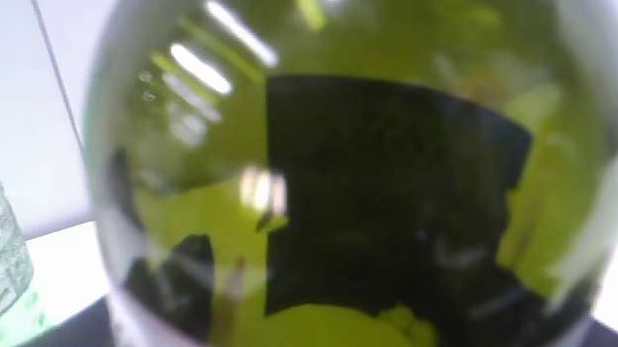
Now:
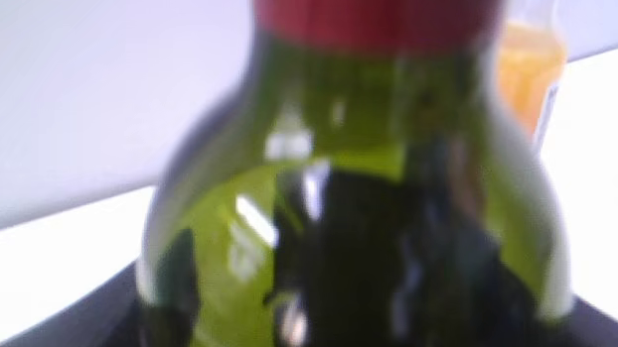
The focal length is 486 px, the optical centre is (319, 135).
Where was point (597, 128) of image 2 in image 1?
out of view
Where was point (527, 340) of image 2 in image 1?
on the gripper
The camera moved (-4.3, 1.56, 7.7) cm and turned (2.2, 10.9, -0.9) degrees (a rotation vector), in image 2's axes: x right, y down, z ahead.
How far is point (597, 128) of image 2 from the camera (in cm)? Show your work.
Same point in image 1: out of view, so can't triangulate
Estimated depth ≈ 45.1 cm
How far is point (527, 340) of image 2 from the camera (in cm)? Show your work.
Same point in image 1: it moves with the camera, so can't triangulate
Estimated depth ≈ 8.7 cm
